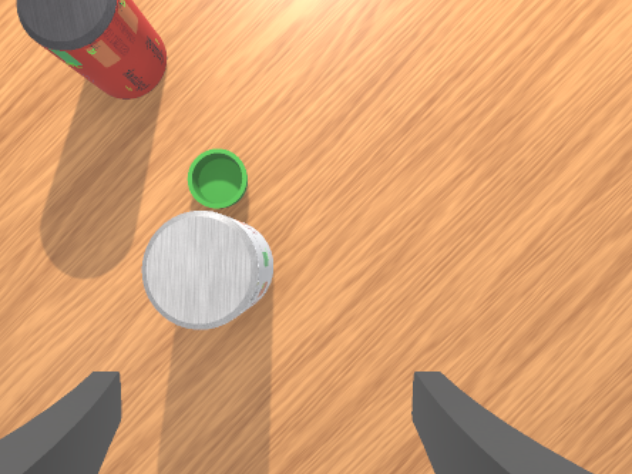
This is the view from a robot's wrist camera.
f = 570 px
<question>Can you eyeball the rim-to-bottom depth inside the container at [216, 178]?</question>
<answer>1.7 cm</answer>
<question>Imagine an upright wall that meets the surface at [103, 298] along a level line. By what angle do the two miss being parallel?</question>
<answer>90°</answer>
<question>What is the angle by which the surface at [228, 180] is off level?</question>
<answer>0°</answer>
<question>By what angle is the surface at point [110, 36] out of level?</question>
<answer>89°</answer>
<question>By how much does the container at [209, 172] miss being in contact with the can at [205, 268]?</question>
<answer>0.8 cm</answer>
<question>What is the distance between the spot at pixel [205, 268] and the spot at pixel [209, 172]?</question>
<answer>13.1 cm</answer>
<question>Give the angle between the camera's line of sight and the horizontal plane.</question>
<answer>88°</answer>
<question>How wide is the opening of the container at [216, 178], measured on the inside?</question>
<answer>4.0 cm</answer>
